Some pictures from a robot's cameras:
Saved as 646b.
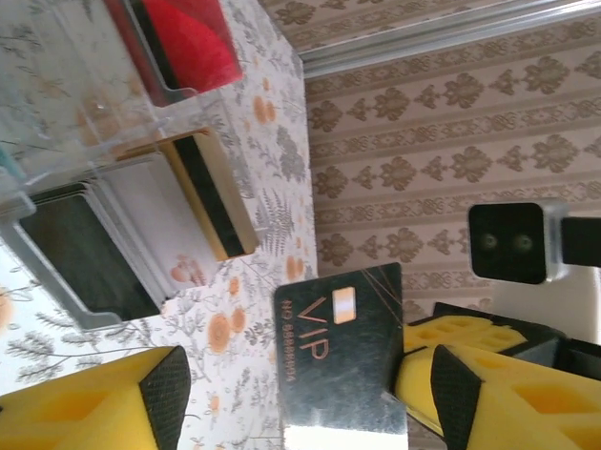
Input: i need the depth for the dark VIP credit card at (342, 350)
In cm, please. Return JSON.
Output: {"result_cm": 12}
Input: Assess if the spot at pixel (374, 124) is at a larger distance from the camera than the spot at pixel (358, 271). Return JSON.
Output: {"result": true}
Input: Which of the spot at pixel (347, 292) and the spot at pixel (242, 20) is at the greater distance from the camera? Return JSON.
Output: {"result": "spot at pixel (242, 20)"}
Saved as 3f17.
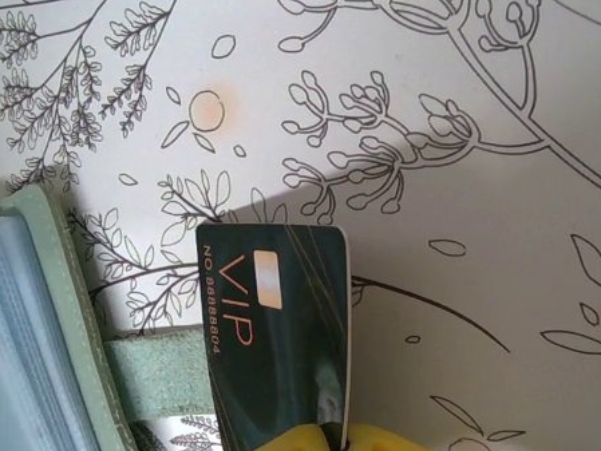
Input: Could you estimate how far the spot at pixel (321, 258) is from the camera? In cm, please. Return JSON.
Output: {"result_cm": 9}
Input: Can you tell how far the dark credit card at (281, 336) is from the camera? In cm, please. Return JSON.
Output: {"result_cm": 10}
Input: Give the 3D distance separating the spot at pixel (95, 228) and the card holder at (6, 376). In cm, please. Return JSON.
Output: {"result_cm": 4}
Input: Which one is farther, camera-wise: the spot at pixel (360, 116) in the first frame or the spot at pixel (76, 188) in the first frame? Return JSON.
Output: {"result": "spot at pixel (360, 116) in the first frame"}
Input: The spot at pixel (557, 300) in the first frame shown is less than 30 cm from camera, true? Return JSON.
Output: {"result": true}
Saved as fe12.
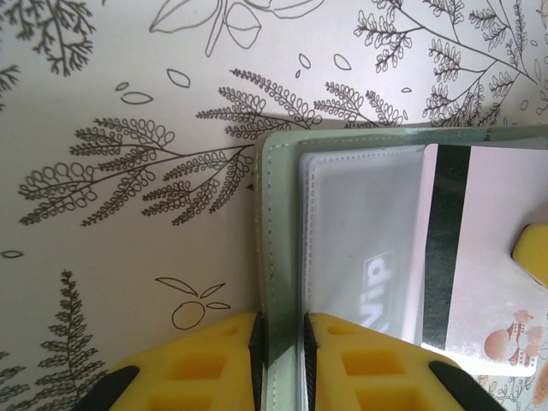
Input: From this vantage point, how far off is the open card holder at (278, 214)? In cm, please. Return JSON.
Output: {"result_cm": 9}
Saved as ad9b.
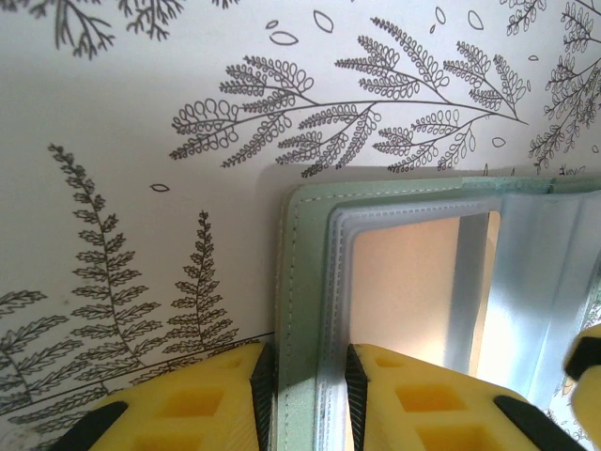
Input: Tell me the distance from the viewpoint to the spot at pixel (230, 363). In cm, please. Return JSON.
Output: {"result_cm": 8}
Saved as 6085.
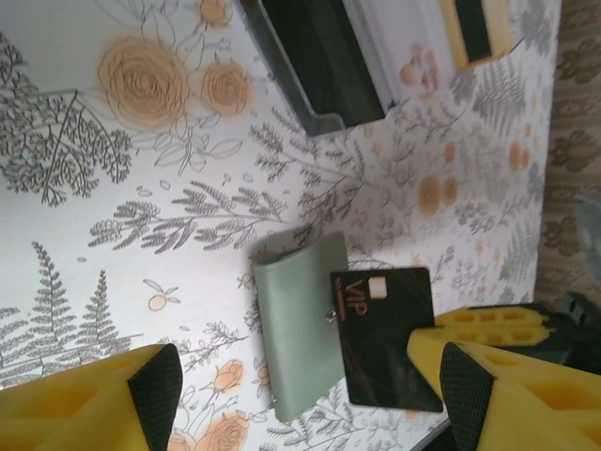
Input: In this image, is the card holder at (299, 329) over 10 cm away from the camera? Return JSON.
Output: {"result": true}
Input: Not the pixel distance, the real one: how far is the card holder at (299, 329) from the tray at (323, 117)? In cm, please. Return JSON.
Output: {"result_cm": 13}
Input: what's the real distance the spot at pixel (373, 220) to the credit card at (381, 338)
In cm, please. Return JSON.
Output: {"result_cm": 11}
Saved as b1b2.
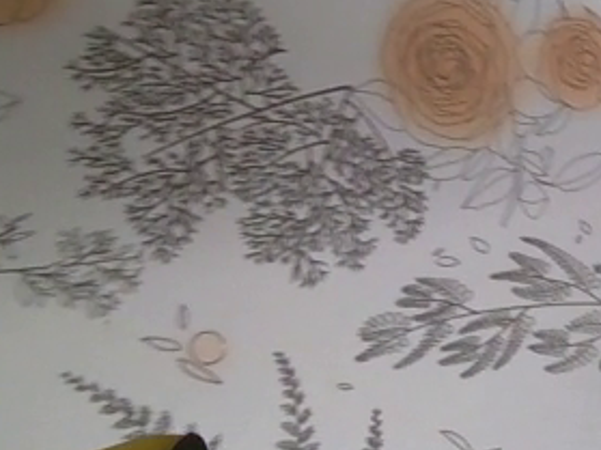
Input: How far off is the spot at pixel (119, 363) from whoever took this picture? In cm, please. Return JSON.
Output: {"result_cm": 18}
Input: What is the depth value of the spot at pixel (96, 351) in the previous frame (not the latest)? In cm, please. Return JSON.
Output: {"result_cm": 16}
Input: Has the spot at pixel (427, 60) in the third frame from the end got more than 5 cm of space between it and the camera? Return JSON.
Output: {"result": true}
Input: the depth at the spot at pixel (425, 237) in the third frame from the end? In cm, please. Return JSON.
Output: {"result_cm": 10}
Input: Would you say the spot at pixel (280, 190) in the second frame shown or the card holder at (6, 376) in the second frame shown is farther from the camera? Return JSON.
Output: {"result": "card holder at (6, 376) in the second frame shown"}
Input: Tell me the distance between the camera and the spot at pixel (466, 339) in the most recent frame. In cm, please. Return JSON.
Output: {"result_cm": 21}
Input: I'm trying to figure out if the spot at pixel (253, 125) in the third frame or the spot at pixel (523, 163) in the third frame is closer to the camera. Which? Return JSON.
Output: {"result": "spot at pixel (253, 125) in the third frame"}
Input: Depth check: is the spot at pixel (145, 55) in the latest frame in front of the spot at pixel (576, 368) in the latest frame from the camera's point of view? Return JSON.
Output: {"result": true}
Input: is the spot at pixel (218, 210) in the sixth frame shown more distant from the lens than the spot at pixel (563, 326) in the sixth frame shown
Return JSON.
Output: {"result": false}
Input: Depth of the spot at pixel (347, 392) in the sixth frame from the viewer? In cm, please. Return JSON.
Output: {"result_cm": 20}
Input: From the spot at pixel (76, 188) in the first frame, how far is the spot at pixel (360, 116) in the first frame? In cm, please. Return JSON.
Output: {"result_cm": 66}
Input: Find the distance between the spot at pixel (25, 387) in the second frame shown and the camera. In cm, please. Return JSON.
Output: {"result_cm": 13}
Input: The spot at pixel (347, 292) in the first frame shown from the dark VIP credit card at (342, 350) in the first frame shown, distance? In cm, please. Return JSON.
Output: {"result_cm": 2}
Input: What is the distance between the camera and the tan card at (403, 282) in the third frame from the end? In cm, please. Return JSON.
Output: {"result_cm": 10}
